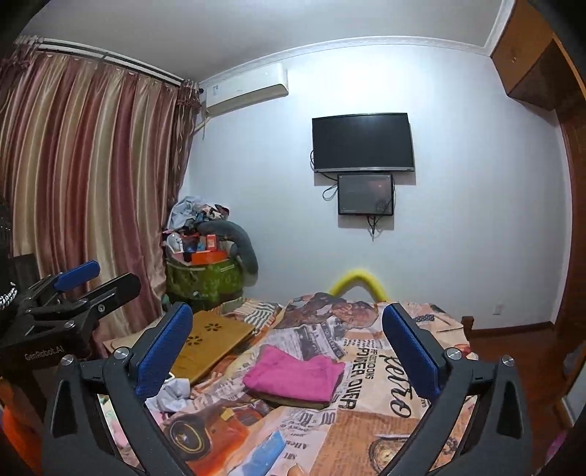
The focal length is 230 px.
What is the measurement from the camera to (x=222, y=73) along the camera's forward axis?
72.20 inches

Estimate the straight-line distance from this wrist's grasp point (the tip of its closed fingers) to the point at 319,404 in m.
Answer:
0.469

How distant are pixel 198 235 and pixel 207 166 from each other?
2.415 ft

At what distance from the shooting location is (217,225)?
71.06 inches

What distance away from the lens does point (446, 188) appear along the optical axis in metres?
1.297

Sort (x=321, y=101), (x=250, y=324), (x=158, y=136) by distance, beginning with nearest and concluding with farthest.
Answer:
(x=250, y=324), (x=321, y=101), (x=158, y=136)

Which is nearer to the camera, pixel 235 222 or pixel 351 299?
pixel 351 299

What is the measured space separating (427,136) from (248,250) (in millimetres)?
1689

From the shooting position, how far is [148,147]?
164.7 centimetres

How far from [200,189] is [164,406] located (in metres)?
2.061

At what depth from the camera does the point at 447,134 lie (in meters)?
1.222

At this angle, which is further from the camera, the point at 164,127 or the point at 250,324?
the point at 164,127

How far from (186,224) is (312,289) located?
1.271 metres

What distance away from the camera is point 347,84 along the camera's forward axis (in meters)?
1.453

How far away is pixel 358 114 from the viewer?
55.61 inches

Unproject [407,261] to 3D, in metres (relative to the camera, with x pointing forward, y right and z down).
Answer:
(1.479, 0.880, 0.132)

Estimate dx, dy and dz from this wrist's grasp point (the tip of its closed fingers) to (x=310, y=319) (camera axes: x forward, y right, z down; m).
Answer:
(0.756, 0.094, 0.274)

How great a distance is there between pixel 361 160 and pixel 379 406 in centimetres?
146.7

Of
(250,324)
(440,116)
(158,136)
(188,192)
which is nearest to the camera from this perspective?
(250,324)

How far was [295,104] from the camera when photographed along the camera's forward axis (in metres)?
1.654

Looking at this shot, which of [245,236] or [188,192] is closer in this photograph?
[245,236]

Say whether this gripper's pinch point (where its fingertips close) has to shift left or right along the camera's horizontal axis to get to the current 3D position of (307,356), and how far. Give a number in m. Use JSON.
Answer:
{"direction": "right", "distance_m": 0.072}

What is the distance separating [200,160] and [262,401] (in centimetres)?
221.3

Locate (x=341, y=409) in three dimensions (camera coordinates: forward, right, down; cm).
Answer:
(41.6, 12.8, 39.2)

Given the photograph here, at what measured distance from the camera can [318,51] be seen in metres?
1.477

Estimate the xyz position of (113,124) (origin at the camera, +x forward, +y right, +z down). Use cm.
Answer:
(124.0, -140.9, -96.7)

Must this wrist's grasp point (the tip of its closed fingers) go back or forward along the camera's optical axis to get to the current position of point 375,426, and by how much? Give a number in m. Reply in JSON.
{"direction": "forward", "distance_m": 0.222}
